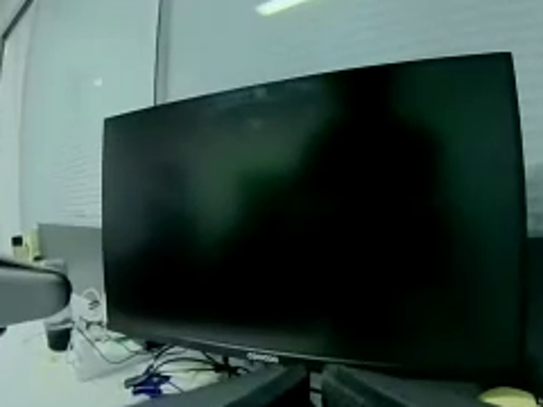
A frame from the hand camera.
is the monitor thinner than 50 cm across yes
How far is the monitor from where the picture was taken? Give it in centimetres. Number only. 36.3
